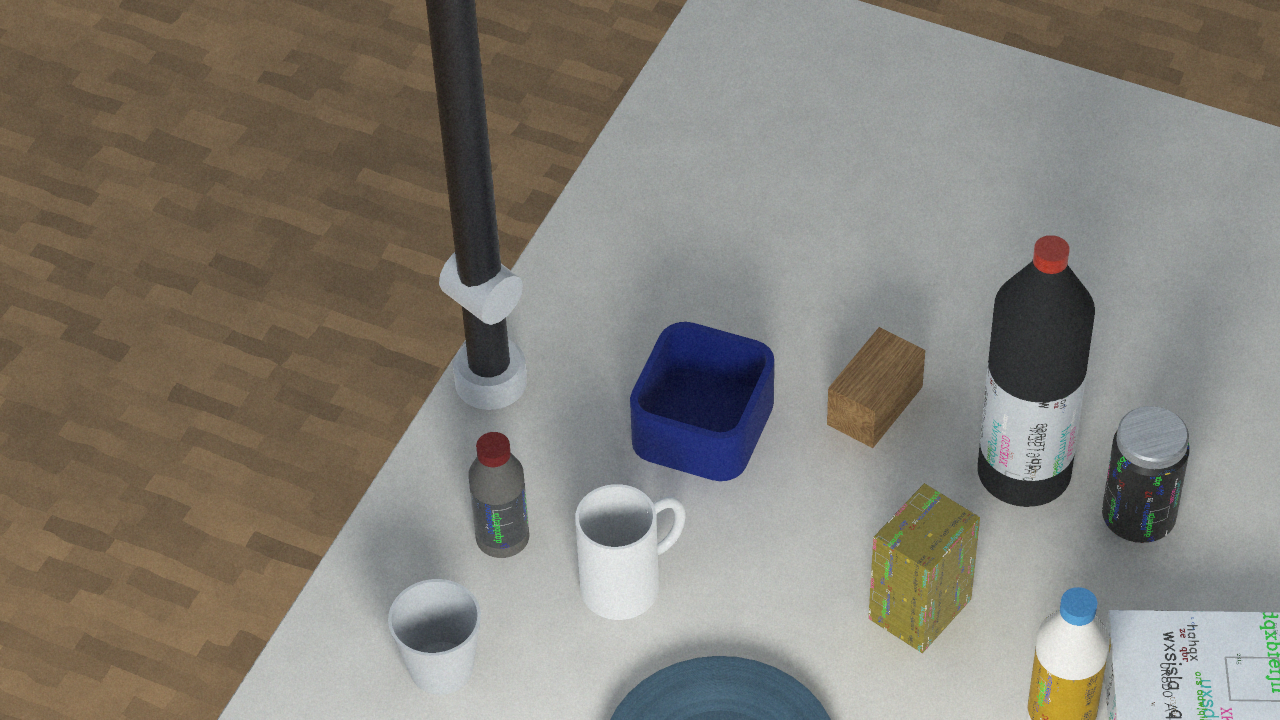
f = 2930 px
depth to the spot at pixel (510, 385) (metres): 2.8
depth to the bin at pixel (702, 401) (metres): 2.8
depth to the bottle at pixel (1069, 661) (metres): 2.5
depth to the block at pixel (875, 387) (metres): 2.7
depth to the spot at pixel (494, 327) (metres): 2.7
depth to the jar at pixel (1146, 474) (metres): 2.6
